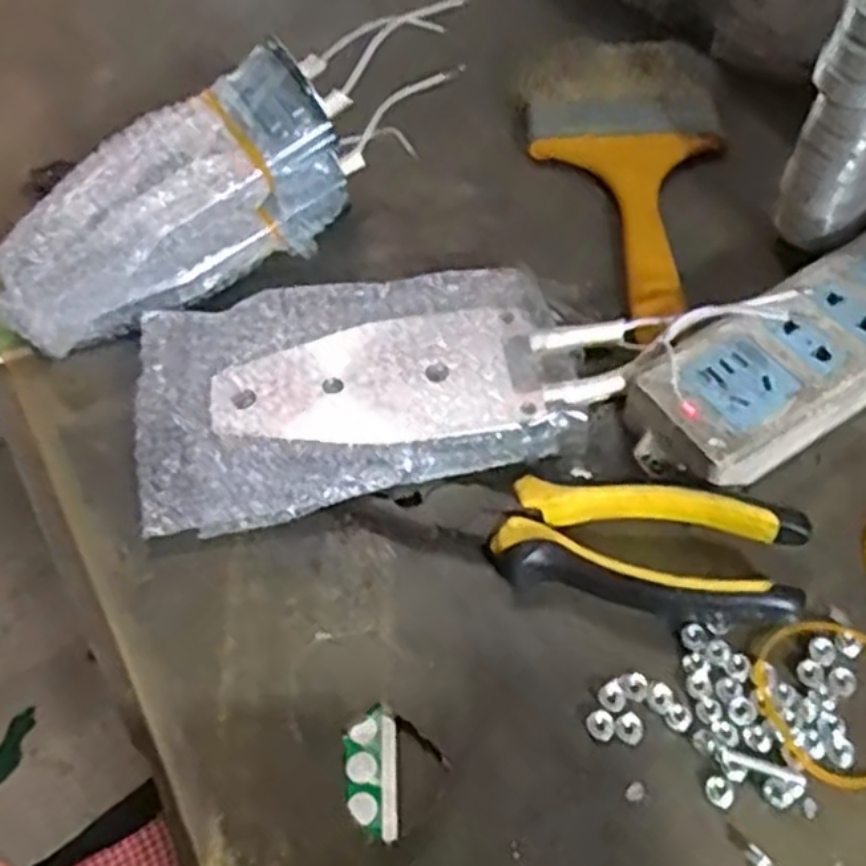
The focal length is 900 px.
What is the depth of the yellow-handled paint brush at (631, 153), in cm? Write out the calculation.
Edges: (639, 41), (639, 318)
Real size across the view ≈ 13.2 cm
Size in the image = 318 − 41 = 277 px
Depth = focal length × real size / size in the image = 900 × 13.2 / 277 = 42.9 cm
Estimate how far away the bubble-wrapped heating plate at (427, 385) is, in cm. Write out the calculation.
Edges: (136, 425), (658, 321)
Real size across the view ≈ 21.6 cm
Size in the image = √((658 − 136)² + (425 − 321)²) = 532 px
Depth = focal length × real size / size in the image = 900 × 21.6 / 532 = 36.5 cm
